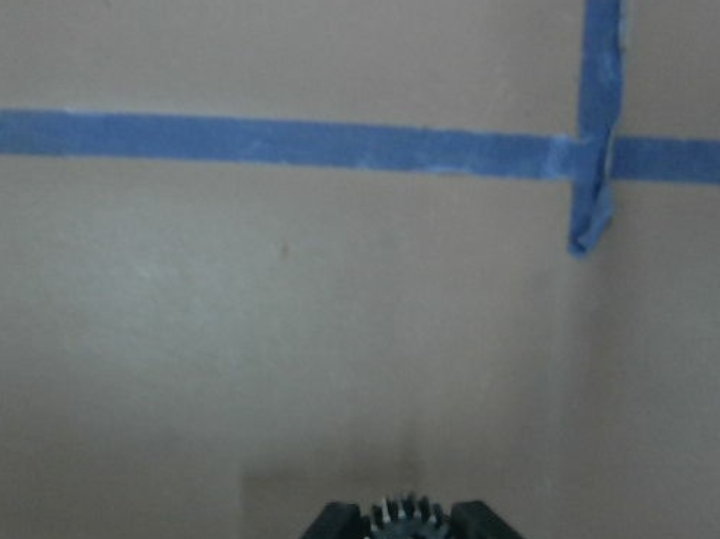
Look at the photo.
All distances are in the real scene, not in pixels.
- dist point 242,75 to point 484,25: 56mm
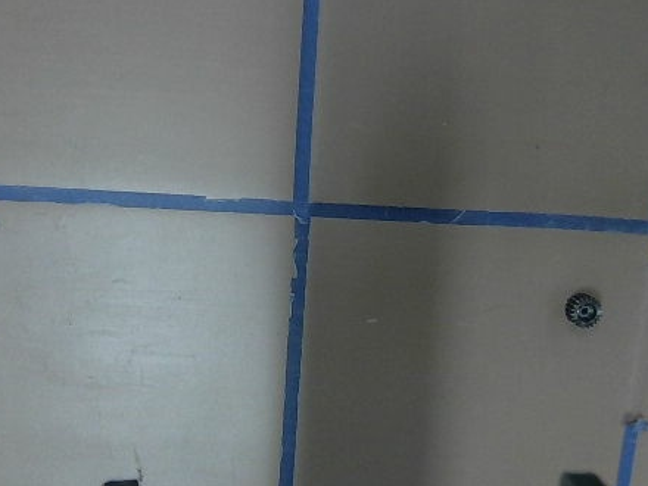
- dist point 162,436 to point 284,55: 239mm
